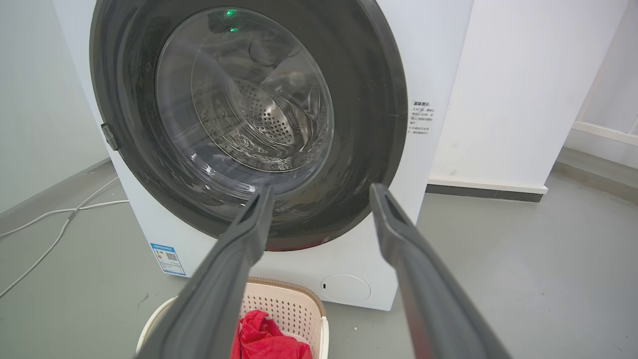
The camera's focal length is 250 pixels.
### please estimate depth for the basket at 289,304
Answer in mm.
Approximately 526 millimetres

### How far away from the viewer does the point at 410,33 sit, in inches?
Approximately 11.8 inches

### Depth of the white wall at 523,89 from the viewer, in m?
Approximately 0.797 metres

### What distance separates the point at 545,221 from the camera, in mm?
Approximately 889 millimetres

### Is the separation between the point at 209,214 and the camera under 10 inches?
No

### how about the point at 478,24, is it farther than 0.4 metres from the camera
Yes

